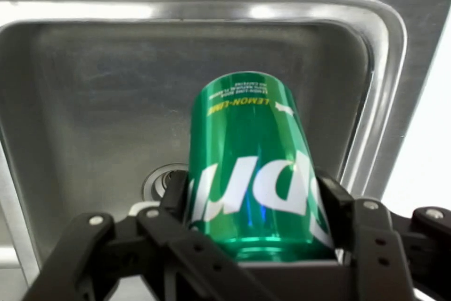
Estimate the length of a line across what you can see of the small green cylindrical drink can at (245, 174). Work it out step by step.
Physical size ≈ 5.2 cm
Edges: (189, 189), (310, 158)
Size in pixels = √((310 - 189)² + (189 - 158)²) = 125 px
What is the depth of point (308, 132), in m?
0.446
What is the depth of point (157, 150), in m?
0.504
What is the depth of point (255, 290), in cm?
7.7
